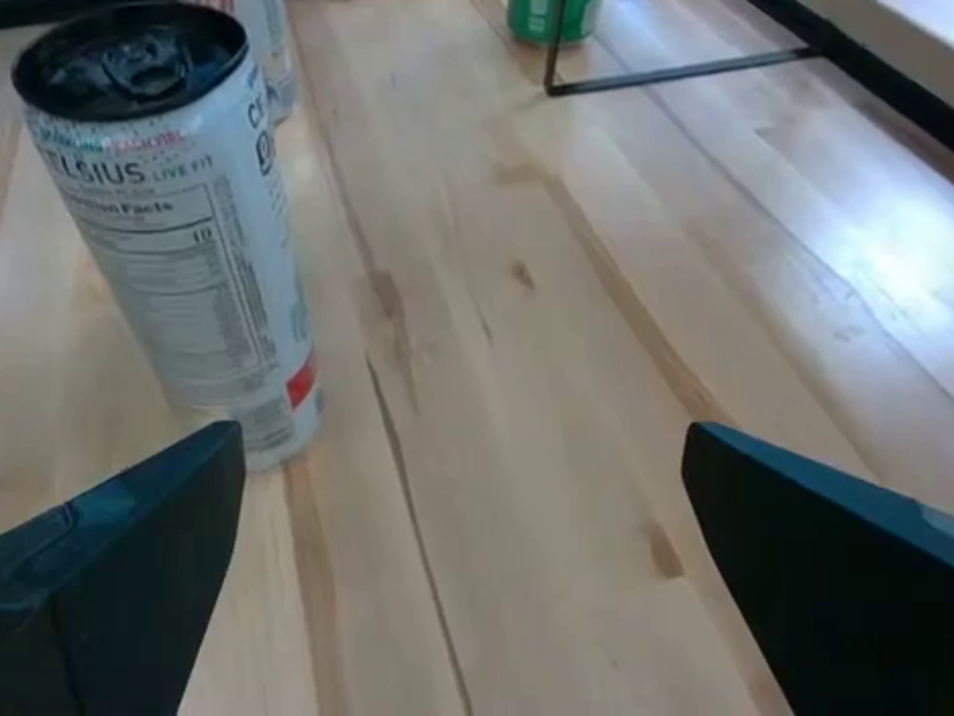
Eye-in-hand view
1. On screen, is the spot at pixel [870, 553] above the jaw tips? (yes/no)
No
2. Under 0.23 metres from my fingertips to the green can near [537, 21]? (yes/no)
No
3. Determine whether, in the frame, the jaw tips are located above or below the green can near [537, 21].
Below
